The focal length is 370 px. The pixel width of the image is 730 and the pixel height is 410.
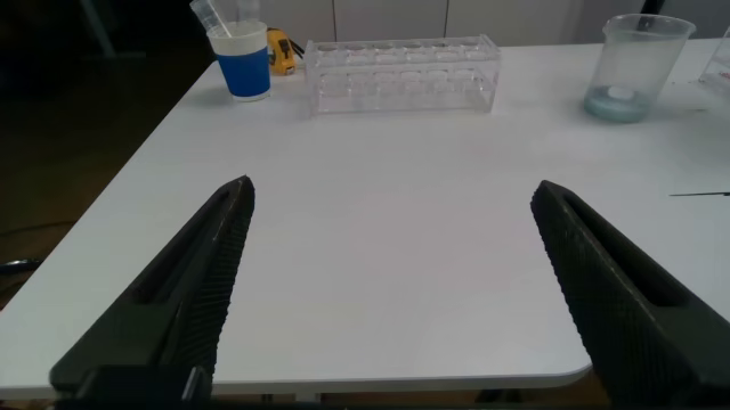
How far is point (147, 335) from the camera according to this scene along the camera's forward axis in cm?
6.6

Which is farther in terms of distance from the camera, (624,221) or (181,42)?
(181,42)

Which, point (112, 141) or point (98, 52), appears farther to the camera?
point (98, 52)

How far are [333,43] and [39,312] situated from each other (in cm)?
42.4

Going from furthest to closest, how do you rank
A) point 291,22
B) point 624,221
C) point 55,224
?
point 55,224, point 291,22, point 624,221

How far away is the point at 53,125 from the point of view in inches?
83.65

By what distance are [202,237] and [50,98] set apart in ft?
10.28

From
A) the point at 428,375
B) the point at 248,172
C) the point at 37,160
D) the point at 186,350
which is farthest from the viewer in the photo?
the point at 37,160

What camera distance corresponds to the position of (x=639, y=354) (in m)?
0.07

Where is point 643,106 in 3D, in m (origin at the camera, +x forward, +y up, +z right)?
(0.426, 0.114, 0.333)

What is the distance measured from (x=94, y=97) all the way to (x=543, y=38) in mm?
2643

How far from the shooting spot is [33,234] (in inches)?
57.21

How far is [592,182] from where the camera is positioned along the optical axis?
357 millimetres

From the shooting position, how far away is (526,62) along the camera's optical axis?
59.2cm

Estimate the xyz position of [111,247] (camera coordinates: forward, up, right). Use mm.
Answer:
(314, -38, -212)

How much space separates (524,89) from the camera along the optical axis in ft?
1.70

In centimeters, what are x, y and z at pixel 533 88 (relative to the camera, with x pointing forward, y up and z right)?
(52.0, 16.4, 24.8)

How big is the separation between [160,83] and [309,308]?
2772 mm

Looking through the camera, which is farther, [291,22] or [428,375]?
[291,22]

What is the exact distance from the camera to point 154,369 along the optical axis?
61mm

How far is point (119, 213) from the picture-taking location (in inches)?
13.74

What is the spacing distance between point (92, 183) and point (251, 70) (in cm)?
161.4

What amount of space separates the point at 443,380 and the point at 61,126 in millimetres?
2661
